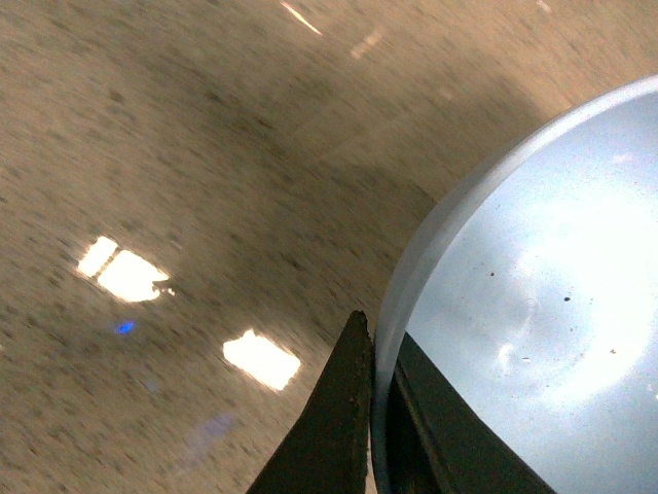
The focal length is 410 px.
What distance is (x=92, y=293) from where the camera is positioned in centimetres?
13.4

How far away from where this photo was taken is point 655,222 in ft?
0.41

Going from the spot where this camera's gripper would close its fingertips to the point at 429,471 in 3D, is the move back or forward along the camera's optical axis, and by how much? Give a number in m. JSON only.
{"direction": "back", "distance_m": 0.043}

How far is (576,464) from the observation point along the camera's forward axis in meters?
0.13

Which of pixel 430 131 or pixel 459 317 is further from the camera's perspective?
pixel 430 131

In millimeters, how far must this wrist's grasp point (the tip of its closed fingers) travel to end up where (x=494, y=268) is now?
48

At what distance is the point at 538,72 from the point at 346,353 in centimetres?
17.0

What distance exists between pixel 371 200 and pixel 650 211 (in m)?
0.09

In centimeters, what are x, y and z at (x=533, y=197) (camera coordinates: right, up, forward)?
(5.7, 1.6, 11.4)

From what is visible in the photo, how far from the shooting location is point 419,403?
0.07 meters

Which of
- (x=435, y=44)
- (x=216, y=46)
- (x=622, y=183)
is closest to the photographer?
(x=622, y=183)

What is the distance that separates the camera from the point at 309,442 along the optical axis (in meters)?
0.06

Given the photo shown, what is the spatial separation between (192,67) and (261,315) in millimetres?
89

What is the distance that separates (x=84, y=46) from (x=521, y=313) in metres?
0.16

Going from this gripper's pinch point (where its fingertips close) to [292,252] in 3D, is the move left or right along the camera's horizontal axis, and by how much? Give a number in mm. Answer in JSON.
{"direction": "left", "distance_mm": 24}

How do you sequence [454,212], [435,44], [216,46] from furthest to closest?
[435,44] > [216,46] > [454,212]

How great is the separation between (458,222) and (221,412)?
0.387 feet

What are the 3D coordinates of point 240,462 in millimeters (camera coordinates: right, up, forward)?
(-33, -79, 154)

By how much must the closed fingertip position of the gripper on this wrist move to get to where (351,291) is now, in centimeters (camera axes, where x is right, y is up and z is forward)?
(-0.1, 0.3, 6.1)

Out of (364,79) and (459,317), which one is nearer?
(459,317)

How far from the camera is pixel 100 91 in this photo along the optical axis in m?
0.13

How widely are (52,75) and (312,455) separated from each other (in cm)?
13.5

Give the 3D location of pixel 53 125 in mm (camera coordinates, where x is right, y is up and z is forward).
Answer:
(-86, 40, 126)

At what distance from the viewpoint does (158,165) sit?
13.7 centimetres

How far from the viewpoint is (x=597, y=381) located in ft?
0.45

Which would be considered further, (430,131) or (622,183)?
(430,131)

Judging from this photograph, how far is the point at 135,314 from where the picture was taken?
13.8 centimetres
